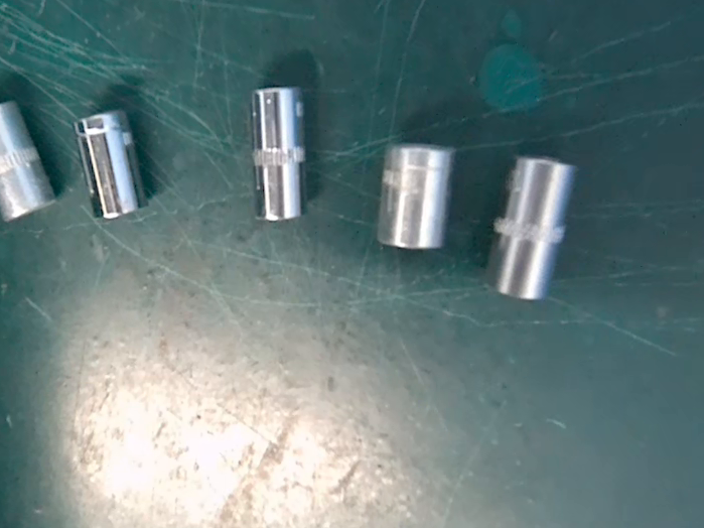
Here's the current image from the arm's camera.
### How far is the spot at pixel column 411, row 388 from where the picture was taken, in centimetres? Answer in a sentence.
Relative to the camera, the spot at pixel column 411, row 388 sits at a depth of 16 cm.

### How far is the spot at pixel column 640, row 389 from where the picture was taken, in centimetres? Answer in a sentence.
Relative to the camera, the spot at pixel column 640, row 389 sits at a depth of 16 cm.

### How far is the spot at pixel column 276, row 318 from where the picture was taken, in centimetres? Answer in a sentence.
Relative to the camera, the spot at pixel column 276, row 318 sits at a depth of 16 cm.

